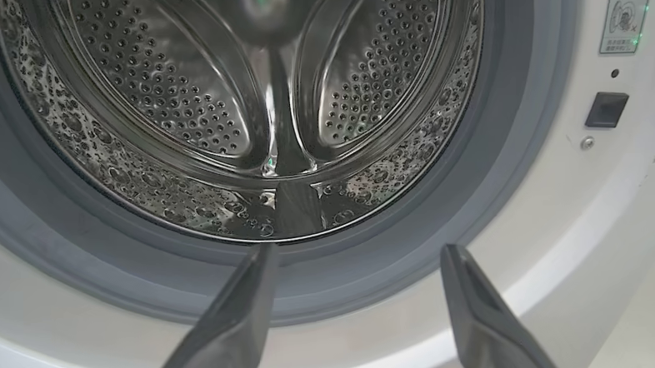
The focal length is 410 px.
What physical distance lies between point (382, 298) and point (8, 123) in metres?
0.248

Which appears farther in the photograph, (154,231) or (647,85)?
(154,231)

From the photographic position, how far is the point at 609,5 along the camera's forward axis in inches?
7.28

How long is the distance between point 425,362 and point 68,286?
24.5 centimetres

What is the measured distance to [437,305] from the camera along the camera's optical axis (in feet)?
0.951

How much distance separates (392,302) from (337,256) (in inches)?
2.09

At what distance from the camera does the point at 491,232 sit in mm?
258

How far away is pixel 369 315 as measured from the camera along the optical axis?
290 millimetres

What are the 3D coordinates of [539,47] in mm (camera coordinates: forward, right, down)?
(189, 101, -66)

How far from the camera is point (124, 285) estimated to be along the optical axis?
0.250m

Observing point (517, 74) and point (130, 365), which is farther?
point (130, 365)

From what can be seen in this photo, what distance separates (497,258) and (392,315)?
8.6cm

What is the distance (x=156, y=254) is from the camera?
0.896ft

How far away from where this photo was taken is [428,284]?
0.278m

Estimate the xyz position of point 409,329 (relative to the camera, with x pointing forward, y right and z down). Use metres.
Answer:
(0.300, 0.063, 0.111)

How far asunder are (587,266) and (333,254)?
0.176 metres

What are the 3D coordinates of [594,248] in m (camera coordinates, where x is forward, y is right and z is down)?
(0.250, 0.177, 0.042)

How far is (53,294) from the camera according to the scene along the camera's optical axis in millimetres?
247

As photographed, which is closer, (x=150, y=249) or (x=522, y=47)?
(x=522, y=47)

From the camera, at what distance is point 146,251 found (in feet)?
0.890

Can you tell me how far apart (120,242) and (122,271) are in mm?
23
